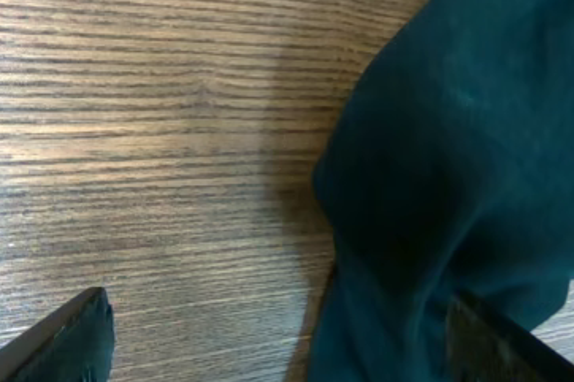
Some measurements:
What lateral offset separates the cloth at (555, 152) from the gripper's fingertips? right by 3.5 in
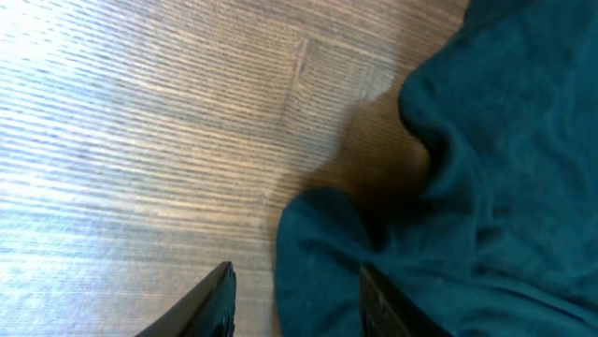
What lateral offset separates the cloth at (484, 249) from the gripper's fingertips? right by 4.7 in
